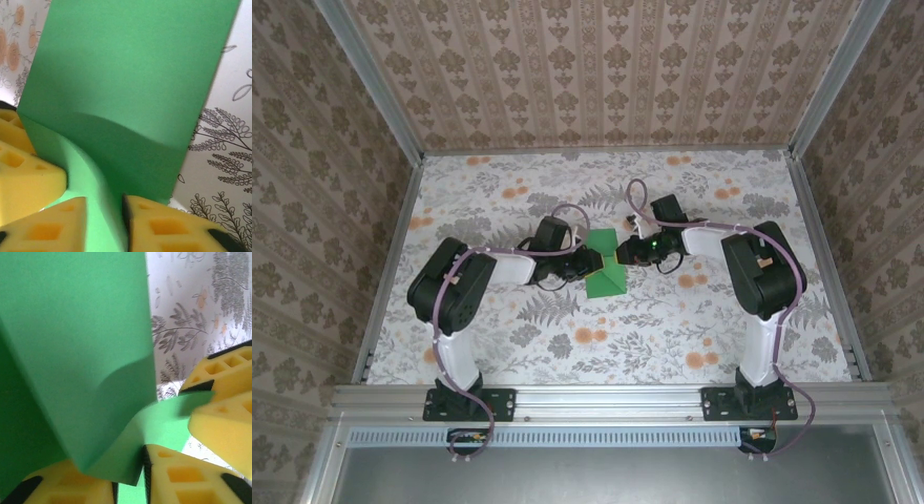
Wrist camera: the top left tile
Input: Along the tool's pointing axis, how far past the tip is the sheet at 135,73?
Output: 41 mm
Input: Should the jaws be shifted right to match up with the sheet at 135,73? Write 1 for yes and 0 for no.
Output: 1
